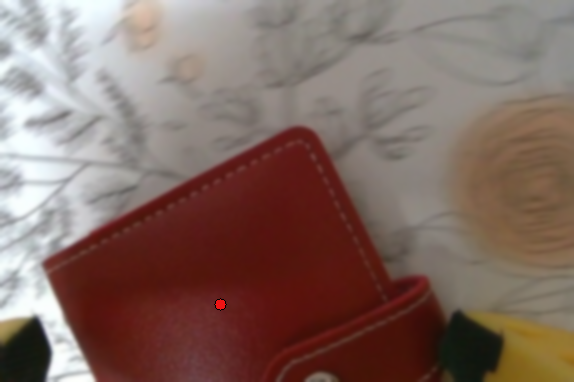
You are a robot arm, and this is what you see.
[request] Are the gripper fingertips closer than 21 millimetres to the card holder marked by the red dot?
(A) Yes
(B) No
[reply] A
